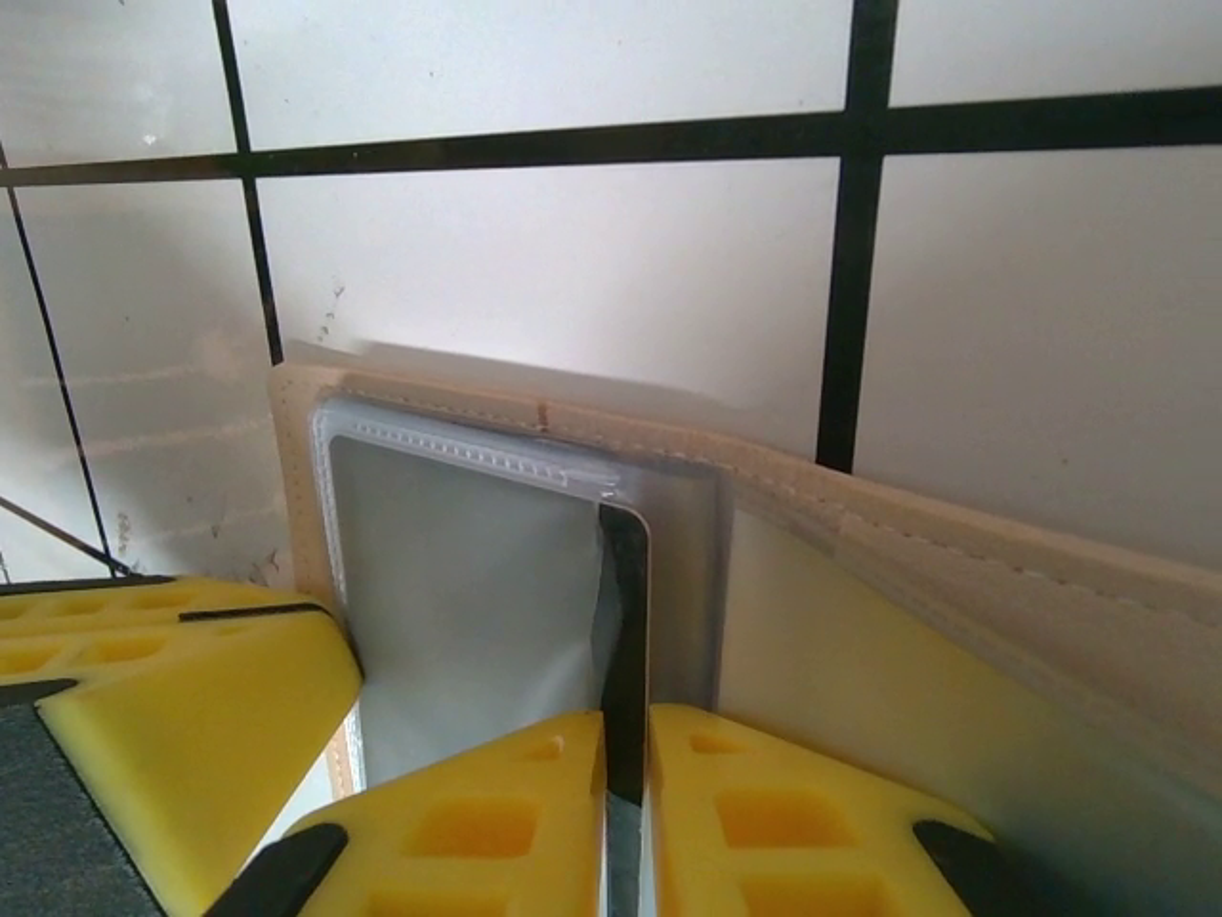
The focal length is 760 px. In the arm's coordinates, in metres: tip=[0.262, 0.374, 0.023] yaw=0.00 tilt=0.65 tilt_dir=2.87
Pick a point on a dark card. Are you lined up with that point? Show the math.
Dark card: pixel (627, 595)
Spot straight below the gripper: (637, 735)
Gap right in the picture ≈ -0.003 m
Gap up in the picture ≈ 0.017 m
Picture right, in the arm's axes = (cos(yaw), sin(yaw)) = (cos(0.00), sin(0.00)) = (1.000, 0.000)
Picture up, in the arm's axes = (-sin(yaw), cos(yaw)) = (0.000, 1.000)
Move = gap right × picture right + gap up × picture up = -0.003 × (1.000, 0.000) + 0.017 × (0.000, 1.000) = (-0.003, 0.017) m
Target = tip + move = (0.262, 0.374) + (-0.003, 0.017) = (0.259, 0.391) m
Distance to move = √((-0.003)² + 0.017²) = 0.017 m
Lined up (within 0.02 m)? 0.017 < 0.02, so yes
